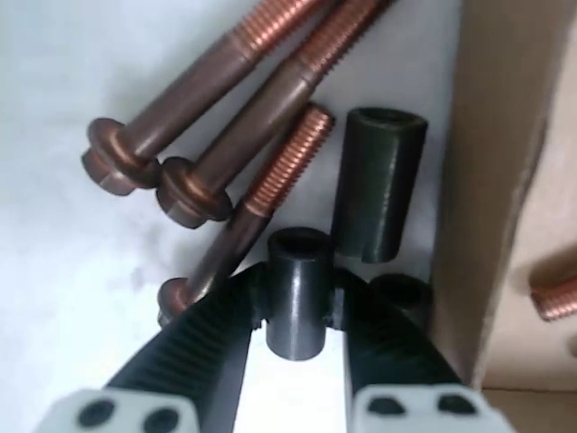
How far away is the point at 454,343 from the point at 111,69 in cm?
11.8

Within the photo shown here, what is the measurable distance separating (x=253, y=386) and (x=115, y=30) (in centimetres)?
12.9

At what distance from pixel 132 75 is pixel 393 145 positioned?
7.0cm

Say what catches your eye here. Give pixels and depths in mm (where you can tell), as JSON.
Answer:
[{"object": "short black sleeve", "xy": [299, 307], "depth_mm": 115}, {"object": "cardboard box", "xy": [506, 181]}]

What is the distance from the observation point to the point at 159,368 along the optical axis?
89 mm

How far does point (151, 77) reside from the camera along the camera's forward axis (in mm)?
110

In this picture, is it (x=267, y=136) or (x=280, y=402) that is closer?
(x=267, y=136)

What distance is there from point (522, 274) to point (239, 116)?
0.098 metres

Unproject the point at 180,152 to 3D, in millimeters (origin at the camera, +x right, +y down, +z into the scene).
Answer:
(-32, -19, 120)

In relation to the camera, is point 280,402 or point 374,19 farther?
point 280,402

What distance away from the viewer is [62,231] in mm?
131

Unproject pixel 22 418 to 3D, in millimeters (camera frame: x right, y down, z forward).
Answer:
(-118, 90, 183)

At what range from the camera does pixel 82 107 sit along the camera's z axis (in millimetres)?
114

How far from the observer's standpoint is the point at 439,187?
120mm

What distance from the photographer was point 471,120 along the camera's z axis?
0.097 m

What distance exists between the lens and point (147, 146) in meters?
0.104

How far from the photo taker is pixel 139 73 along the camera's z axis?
109mm
